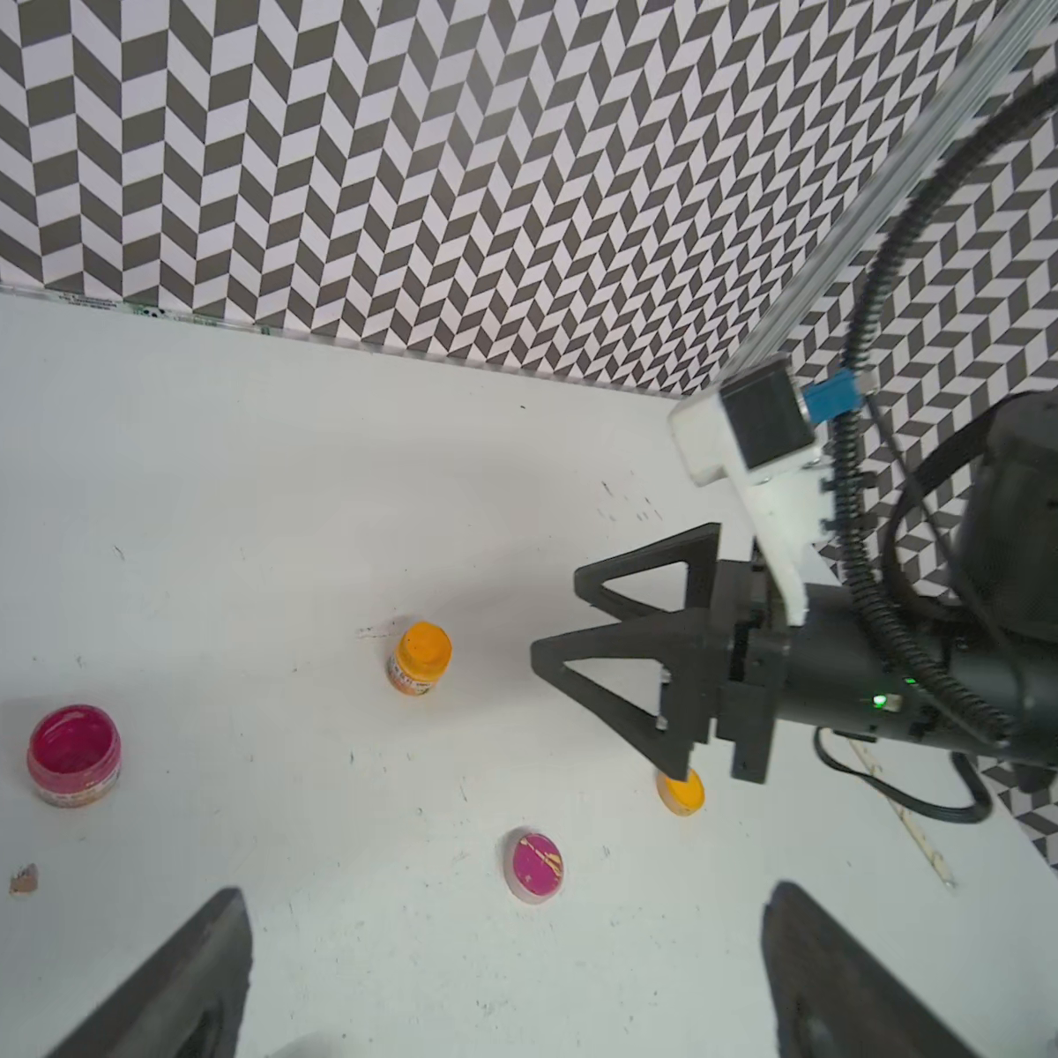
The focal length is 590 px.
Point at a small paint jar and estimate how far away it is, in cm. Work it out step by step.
Position in the image: (417, 663)
Edges: (399, 690), (440, 628)
Apparent span = √((440 − 399)² + (690 − 628)²) = 74 px
Actual span ≈ 4.4 cm
Distance = focal length × actual span ÷ apparent span = 590 × 4.4 ÷ 74 = 35.1 cm
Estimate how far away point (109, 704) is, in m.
0.301
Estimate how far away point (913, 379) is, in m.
0.689
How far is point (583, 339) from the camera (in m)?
0.707
